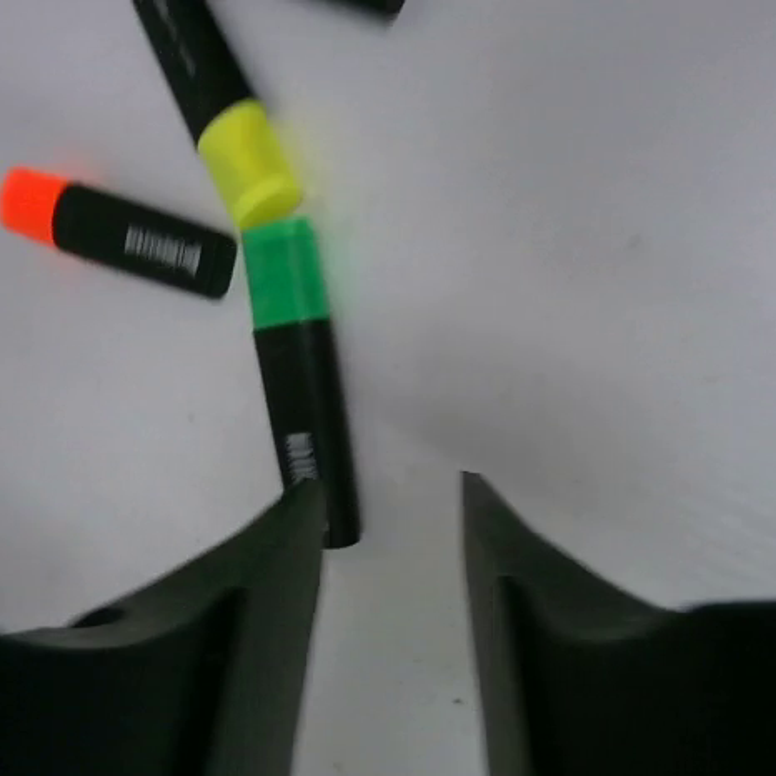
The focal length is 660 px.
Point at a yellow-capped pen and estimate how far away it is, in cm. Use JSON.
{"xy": [222, 109], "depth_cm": 20.4}
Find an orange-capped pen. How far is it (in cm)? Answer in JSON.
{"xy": [114, 233], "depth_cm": 23.0}
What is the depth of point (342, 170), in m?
0.206
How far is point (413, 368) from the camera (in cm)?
20.2
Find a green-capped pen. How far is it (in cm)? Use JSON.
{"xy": [293, 375], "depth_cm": 20.3}
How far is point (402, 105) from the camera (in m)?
0.196
